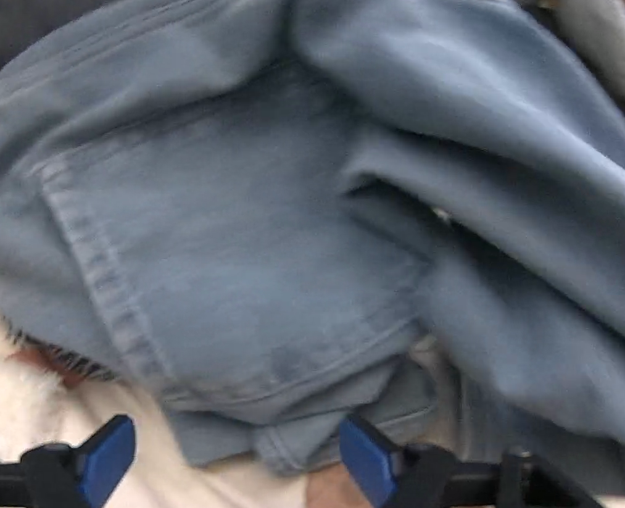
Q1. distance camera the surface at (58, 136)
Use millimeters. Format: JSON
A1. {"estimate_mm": 152}

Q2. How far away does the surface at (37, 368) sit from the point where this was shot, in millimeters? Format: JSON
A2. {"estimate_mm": 200}

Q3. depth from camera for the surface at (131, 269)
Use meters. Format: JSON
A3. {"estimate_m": 0.146}

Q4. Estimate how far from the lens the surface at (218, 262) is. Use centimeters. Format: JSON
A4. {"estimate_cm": 15.0}

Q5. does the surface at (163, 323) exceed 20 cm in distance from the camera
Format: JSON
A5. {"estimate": false}

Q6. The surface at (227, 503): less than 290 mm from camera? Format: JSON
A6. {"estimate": true}

